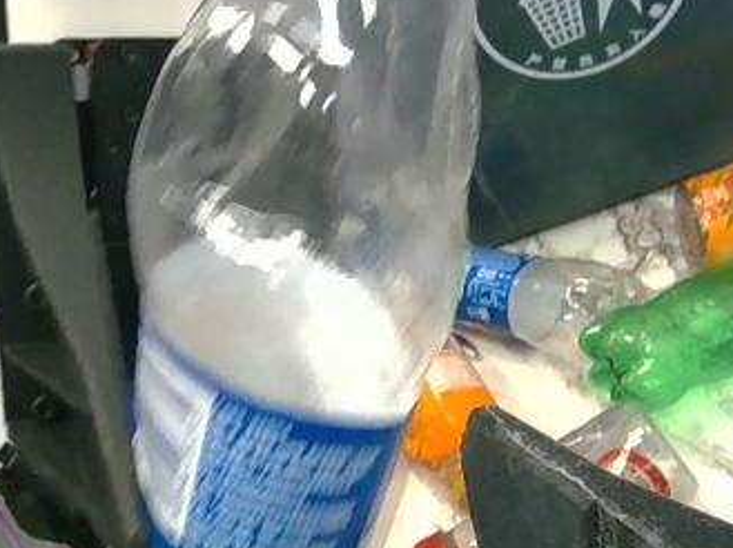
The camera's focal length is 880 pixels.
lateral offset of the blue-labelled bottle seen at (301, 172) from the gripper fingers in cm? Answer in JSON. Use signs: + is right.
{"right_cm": 1.5}
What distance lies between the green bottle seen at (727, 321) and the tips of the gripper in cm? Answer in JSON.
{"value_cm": 42.0}
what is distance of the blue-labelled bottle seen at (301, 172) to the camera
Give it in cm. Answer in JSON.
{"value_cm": 13.0}
